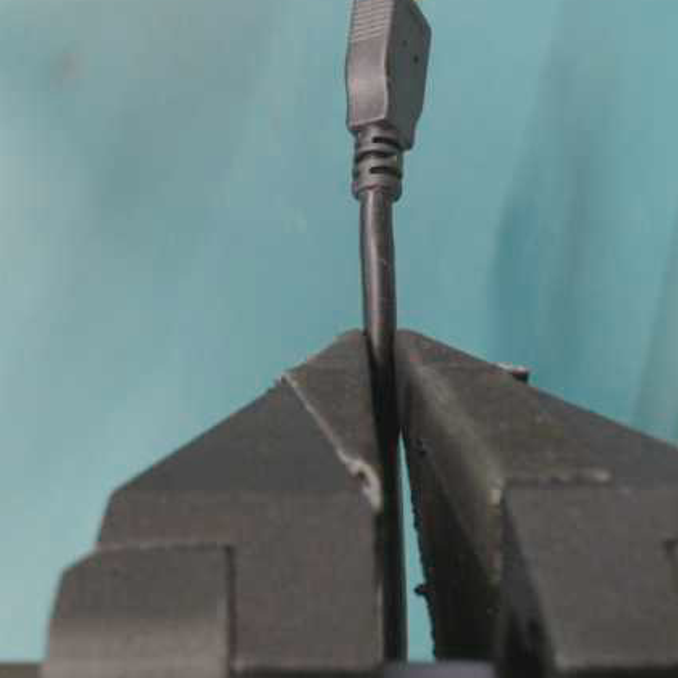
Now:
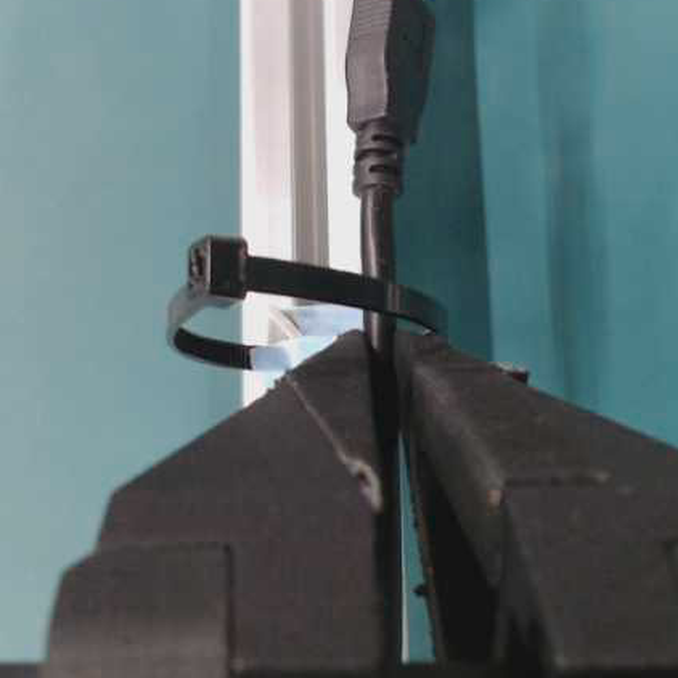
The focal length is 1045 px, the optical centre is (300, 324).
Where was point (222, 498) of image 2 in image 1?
on the gripper
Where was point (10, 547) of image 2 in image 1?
[478, 201]
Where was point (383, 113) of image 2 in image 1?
moved
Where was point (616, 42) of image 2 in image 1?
out of view
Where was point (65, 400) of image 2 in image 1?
[556, 92]
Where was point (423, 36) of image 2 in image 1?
moved
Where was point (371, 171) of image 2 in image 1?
moved
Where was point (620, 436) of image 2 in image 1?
on the gripper
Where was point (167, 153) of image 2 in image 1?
out of view
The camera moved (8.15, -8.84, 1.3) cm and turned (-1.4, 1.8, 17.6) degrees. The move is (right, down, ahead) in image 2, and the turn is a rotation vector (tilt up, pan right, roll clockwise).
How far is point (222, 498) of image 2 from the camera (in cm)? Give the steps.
Same point in image 1: it moves with the camera, so can't triangulate
Estimated depth ≈ 8.2 cm
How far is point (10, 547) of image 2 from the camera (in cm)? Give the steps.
Same point in image 1: (478, 201)
Lens distortion: small
With the camera's turn undone = (478, 201) rotated by (1.4, -1.8, -17.6) degrees = (396, 133)
Parallax in y = 133 - 547 = -414 px
Pixels from centre = 133 - 324 = -191 px
Depth = (focal length · move down - pixels from centre · move ahead) / parallax = (1045 · (-8.84) - (-191) · 1.3) / (-414) = (-9237.8 - (-248.3)) / (-414) = -8989.5 / (-414) = 21.7 cm
